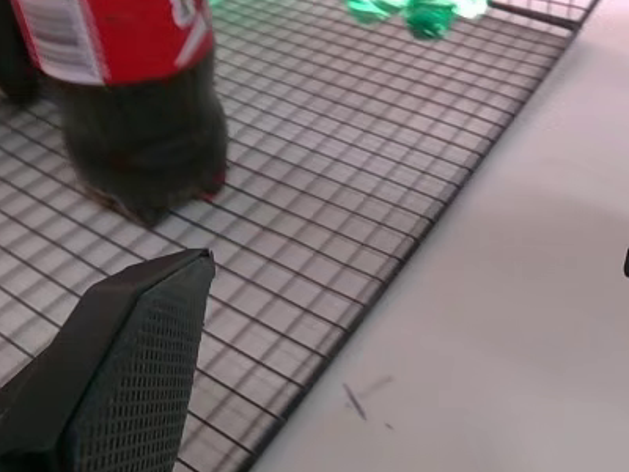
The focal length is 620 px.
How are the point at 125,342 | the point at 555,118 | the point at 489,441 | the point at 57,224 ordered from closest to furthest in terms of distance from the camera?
the point at 125,342
the point at 489,441
the point at 57,224
the point at 555,118

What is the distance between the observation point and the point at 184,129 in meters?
0.23

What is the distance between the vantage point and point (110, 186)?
23.2 cm

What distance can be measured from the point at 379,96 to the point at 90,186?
14.7 cm

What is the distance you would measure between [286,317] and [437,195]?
86 mm

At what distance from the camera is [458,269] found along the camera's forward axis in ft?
0.75

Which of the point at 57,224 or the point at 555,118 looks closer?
the point at 57,224

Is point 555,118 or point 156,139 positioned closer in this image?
point 156,139

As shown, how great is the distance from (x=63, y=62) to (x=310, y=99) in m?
0.14

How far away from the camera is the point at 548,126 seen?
29.1 centimetres

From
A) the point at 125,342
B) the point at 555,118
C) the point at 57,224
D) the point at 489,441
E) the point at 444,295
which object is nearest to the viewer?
the point at 125,342

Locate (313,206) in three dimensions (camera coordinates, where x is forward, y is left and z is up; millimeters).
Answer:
(254, 0, 12)

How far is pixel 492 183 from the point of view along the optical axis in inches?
10.31

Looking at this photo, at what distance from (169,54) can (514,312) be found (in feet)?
0.48

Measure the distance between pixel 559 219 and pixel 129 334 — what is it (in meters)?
0.21

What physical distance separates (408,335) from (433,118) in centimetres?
13.0

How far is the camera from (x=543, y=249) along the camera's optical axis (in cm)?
23.3

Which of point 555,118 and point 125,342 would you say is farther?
point 555,118

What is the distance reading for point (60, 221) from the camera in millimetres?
252

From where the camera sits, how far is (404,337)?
0.681ft

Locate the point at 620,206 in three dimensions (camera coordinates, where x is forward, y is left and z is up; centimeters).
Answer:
(24.8, -12.7, 1.2)

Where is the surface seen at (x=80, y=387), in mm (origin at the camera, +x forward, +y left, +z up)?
(65, 24, -15)

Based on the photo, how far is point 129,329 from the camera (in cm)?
7.4
